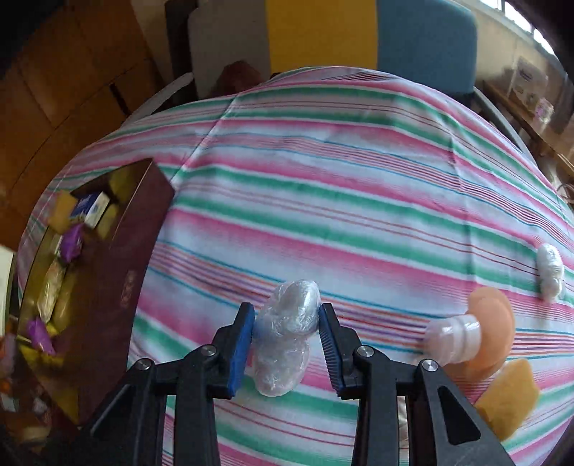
Query: Give the depth of the spot at pixel [124, 228] relative to the camera. Roughly is fine.
Result: The spot at pixel [124, 228] sits about 6 inches away.
Query: Compute the depth of the spot at pixel [315, 174] in camera coordinates. Roughly is fine.
Result: Approximately 9 inches.
Query: i need the depth for the spot at pixel [357, 175]
Roughly is fine.
Result: Estimated at 8 inches.
Query: What's the distance to the spot at pixel [129, 154] from the camera position? Roughly is fine.
Result: Close to 13 inches.
Query: I need to know which is nearer the camera, the spot at pixel [271, 118] or the spot at pixel [457, 278].
Result: The spot at pixel [457, 278] is nearer the lens.
Query: How much distance separates the camera from the spot at pixel [236, 98]? Roughly is fine.
Result: Roughly 12 inches.
Query: The spot at pixel [129, 154] is how far from the spot at pixel [315, 174]? Roughly is fine.
Result: Best guess: 15 inches.
Query: In the actual world, the spot at pixel [457, 278] is how far from the spot at pixel [124, 228]? Roughly is fine.
Result: About 12 inches, straight-line.
